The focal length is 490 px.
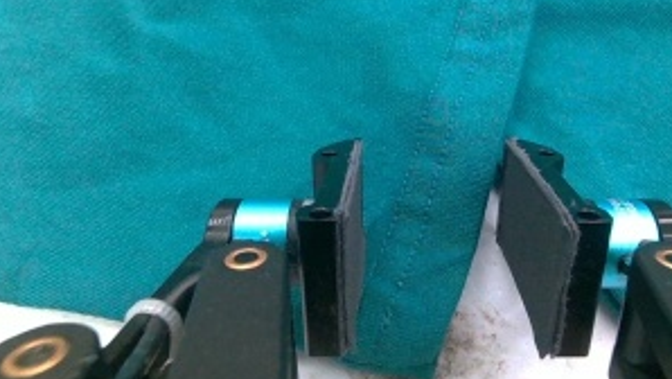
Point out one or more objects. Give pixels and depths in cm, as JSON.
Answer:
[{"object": "sleeve cuff", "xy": [443, 201], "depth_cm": 9.3}]

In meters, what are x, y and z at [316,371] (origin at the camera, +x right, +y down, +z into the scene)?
(-0.004, 0.038, 0.104)

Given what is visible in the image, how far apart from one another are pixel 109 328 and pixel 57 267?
0.02 metres

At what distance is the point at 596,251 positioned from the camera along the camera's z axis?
0.07m

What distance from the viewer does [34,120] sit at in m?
0.11

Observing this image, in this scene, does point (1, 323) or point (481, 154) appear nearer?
point (481, 154)

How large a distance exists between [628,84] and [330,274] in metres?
0.08

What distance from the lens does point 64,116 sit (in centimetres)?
11.3

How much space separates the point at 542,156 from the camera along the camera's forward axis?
0.09 m

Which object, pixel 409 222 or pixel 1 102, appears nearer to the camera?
pixel 409 222

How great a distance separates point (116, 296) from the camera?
0.10 meters

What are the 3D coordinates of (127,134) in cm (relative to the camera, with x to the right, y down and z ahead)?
(-4.4, -1.2, 10.9)

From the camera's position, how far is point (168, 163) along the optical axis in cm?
10.7

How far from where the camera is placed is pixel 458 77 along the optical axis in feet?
0.33

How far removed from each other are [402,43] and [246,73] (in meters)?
0.04

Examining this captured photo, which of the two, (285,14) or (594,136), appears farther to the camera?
(285,14)

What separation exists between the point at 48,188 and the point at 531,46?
0.355 feet

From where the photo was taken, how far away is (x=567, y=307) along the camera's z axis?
0.226 ft
